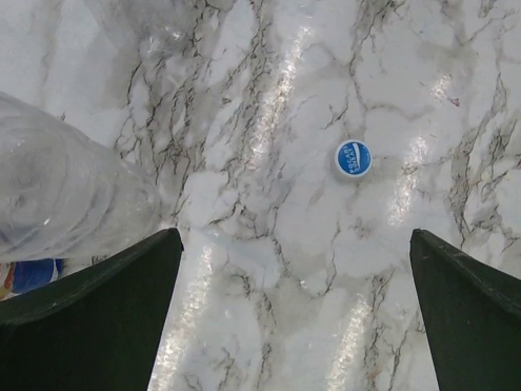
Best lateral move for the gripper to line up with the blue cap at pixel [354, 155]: right.
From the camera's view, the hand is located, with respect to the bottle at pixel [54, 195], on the right.
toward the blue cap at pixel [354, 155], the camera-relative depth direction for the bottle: farther
